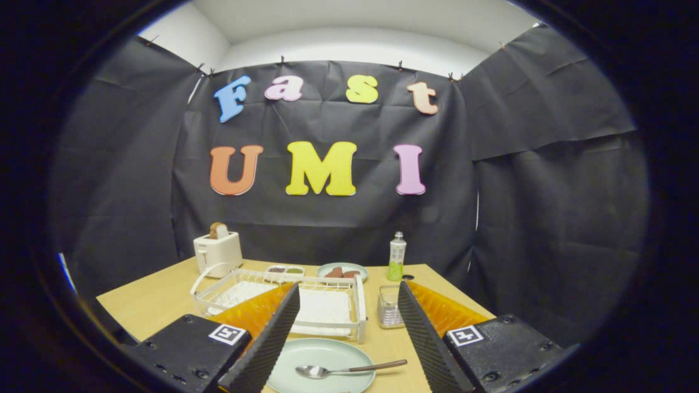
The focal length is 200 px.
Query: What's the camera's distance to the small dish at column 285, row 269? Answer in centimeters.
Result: About 79.0 cm.
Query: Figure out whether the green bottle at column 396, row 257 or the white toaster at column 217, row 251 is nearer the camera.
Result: The white toaster.
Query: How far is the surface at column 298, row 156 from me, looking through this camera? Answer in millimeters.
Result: About 1011 mm.
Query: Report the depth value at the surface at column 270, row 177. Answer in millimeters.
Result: About 985 mm.
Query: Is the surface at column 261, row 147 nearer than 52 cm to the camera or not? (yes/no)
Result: No.
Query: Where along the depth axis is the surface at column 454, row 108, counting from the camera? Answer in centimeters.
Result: About 108.2 cm.
